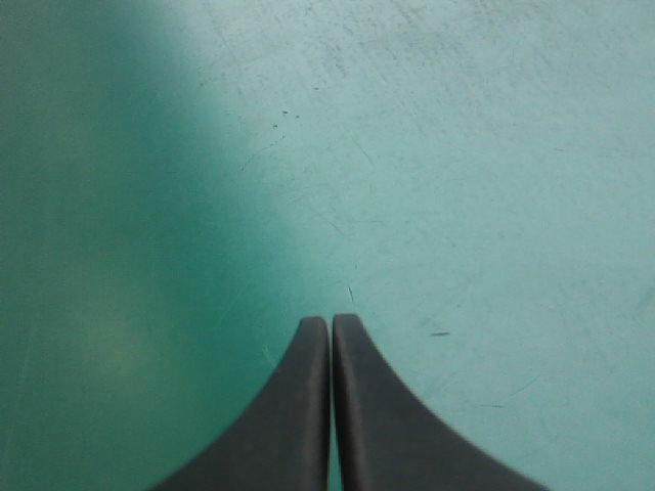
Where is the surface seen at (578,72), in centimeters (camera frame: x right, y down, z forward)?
(16.4, -9.5, 32.8)

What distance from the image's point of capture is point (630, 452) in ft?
0.708

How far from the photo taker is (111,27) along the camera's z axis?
17.45 inches

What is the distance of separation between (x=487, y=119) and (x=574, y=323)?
13.7 cm

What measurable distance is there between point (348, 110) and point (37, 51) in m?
0.289

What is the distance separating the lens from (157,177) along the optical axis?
343 millimetres

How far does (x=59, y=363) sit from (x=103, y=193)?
11.5 cm

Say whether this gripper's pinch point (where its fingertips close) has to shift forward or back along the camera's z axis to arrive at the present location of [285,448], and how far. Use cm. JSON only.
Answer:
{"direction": "back", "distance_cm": 5.3}

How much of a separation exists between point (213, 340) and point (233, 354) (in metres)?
0.015

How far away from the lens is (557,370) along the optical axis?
238 millimetres

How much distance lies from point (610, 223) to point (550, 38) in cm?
14.7

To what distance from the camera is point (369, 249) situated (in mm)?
288

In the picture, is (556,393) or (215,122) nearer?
(556,393)

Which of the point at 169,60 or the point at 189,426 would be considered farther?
the point at 169,60

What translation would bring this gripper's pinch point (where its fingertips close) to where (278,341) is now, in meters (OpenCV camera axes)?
(-0.025, 0.033, 0.148)

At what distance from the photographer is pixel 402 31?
1.241 ft

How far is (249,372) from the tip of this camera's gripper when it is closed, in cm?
15.5

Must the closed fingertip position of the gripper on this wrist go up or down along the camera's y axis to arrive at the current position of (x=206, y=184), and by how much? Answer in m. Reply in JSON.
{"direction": "up", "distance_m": 0.055}

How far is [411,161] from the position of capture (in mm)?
315

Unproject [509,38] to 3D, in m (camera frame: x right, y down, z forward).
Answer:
(0.129, -0.127, 0.355)

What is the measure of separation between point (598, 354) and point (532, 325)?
30 millimetres

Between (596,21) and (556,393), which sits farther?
(596,21)

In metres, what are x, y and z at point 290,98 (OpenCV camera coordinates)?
(-0.024, -0.087, 0.362)

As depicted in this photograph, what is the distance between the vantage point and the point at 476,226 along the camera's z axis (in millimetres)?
284

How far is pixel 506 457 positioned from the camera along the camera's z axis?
8.76 inches
